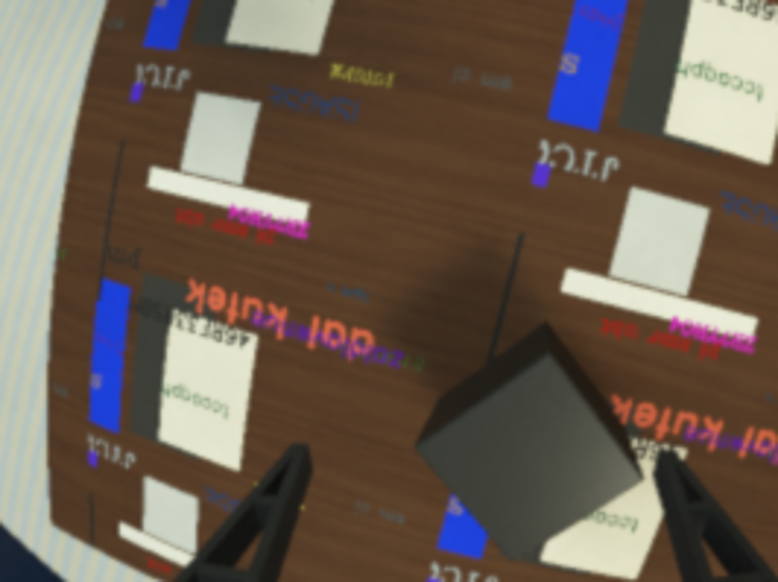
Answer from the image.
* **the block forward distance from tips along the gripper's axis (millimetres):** 66
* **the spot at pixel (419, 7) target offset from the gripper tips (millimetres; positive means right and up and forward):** (-27, 78, 169)
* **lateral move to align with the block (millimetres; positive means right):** 15
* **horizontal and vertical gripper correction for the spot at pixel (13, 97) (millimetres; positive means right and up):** (-253, 57)
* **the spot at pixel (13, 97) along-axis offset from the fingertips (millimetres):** 183
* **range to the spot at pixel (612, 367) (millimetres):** 237
